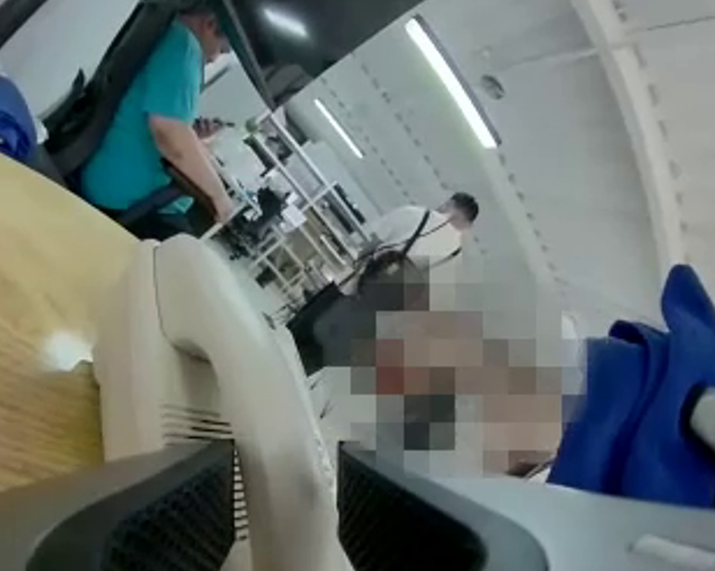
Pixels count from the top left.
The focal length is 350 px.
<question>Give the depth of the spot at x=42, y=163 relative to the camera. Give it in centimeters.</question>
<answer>39.1cm or so.</answer>
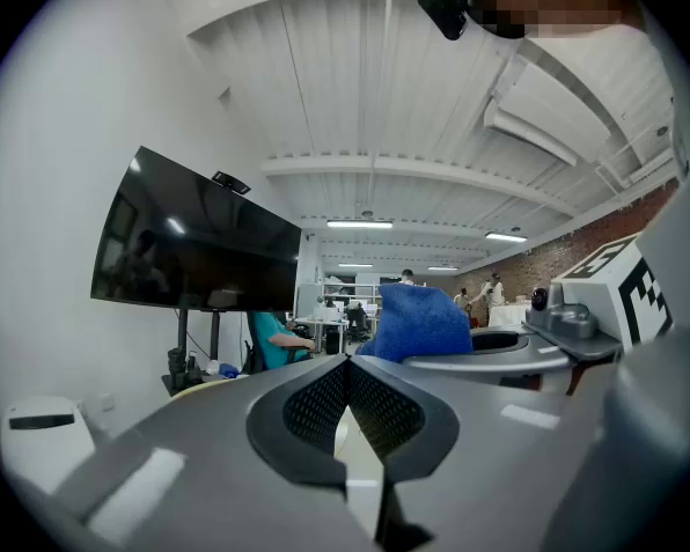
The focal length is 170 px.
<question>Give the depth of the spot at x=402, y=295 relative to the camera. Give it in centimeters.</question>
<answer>13.9cm or so.</answer>
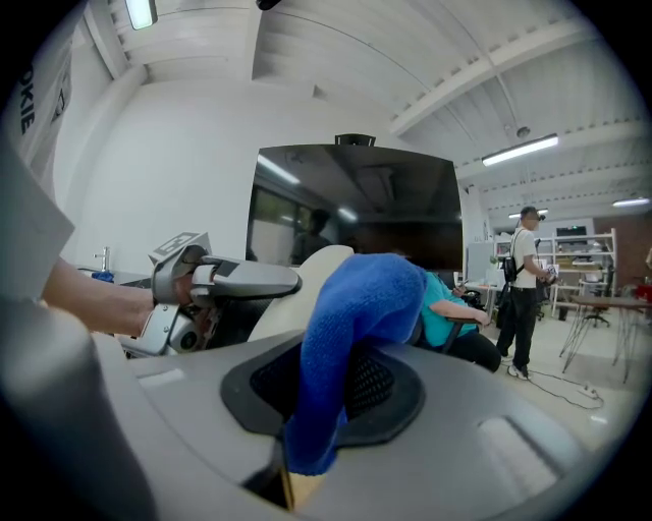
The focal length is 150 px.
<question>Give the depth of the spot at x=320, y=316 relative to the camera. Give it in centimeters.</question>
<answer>8.1cm or so.</answer>
